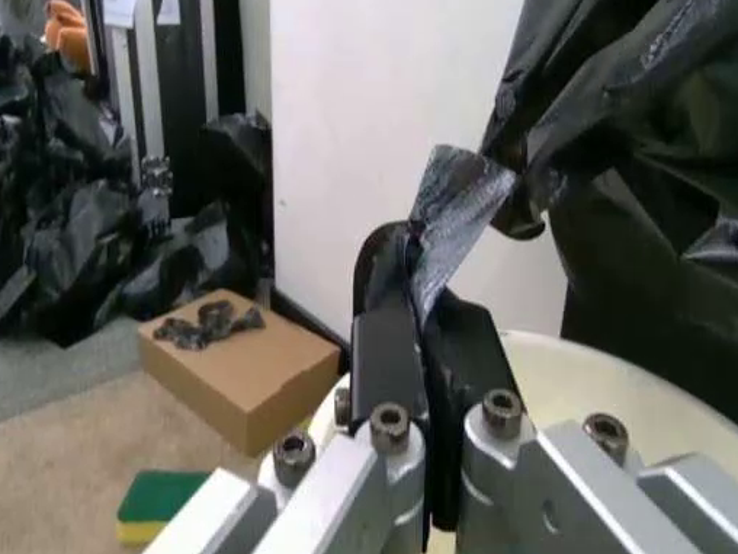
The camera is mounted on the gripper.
- Is the bag at (461, 201) farther from the camera than pixel (273, 205)? Write 1 for yes and 0 for no.
- 0
- Is the camera closer to pixel (77, 150) than to pixel (401, 266)? Write 1 for yes and 0 for no.
- 0
- Tell me which of pixel (77, 213) and pixel (501, 447) is more distant from the lens.
- pixel (77, 213)
